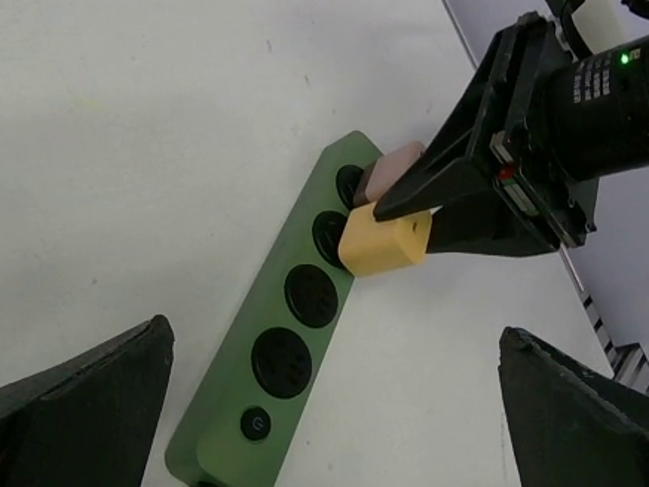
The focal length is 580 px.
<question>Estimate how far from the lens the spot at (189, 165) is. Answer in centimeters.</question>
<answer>About 33.7 cm</answer>
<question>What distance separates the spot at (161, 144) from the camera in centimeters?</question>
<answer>About 32.9 cm</answer>
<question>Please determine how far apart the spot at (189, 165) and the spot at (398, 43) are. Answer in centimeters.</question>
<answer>About 28.4 cm</answer>
